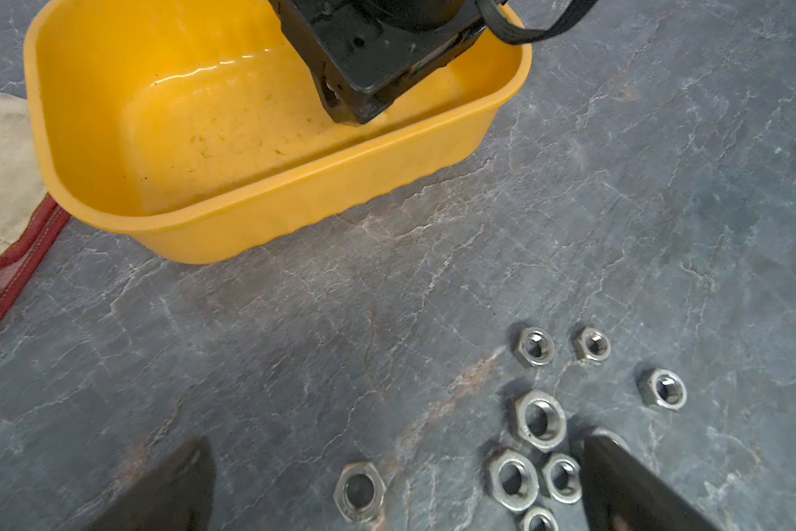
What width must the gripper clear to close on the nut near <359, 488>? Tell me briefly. 2.2 cm wide.
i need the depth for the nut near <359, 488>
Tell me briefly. 17.5 cm.
